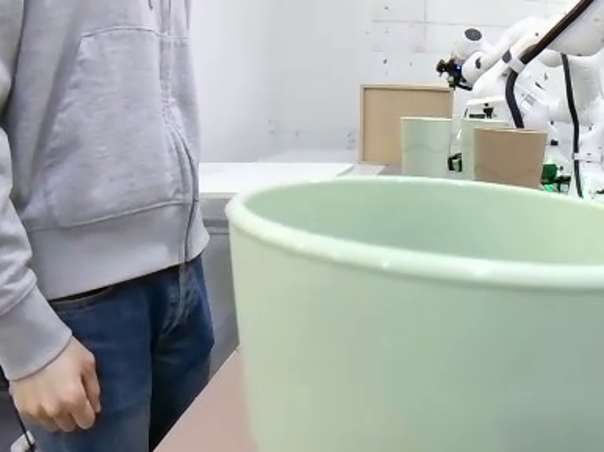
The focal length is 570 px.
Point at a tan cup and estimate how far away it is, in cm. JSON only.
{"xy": [506, 152], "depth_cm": 61.4}
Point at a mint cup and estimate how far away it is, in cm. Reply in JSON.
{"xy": [462, 346], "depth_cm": 6.1}
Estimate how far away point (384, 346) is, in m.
0.063
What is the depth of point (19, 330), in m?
0.456
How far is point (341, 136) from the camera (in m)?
3.634
